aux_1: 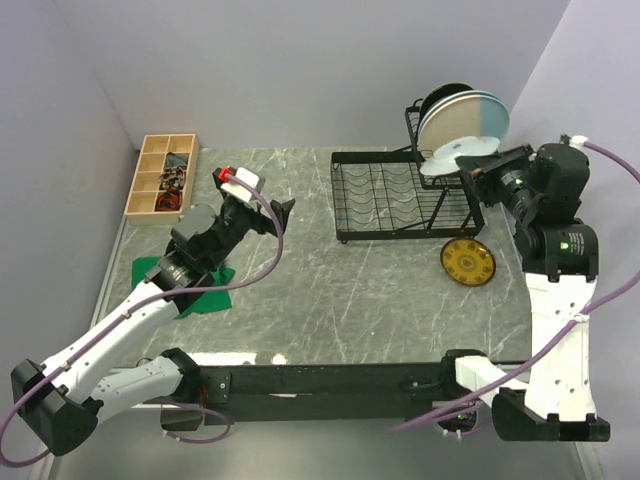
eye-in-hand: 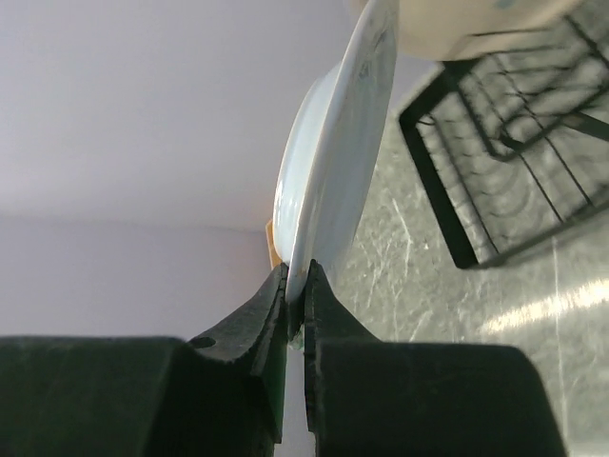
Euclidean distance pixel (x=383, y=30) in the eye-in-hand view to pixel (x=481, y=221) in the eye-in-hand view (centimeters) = 45.8
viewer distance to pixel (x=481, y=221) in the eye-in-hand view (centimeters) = 54.5
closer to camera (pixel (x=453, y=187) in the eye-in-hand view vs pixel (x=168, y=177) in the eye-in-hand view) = pixel (x=453, y=187) in the eye-in-hand view
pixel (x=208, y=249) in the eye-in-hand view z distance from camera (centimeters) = 106.5
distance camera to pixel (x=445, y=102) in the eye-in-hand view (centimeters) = 61.0
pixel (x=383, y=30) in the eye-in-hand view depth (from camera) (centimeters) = 15.0
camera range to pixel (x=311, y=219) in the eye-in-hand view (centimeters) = 12.9
